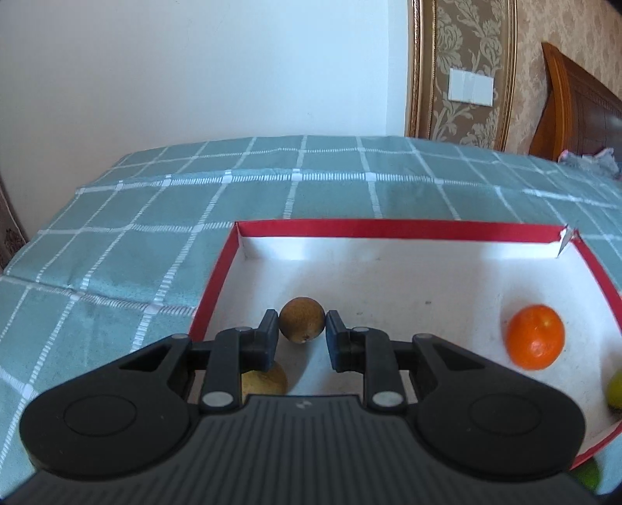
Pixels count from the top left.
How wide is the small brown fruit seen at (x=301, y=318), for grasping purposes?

The small brown fruit seen at (x=301, y=318): about 2.5cm.

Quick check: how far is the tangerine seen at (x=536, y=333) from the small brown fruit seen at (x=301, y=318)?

Estimated: 14.3cm.

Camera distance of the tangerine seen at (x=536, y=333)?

The depth is 12.5cm.

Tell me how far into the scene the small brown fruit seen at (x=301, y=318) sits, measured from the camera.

It's about 14.6cm away.

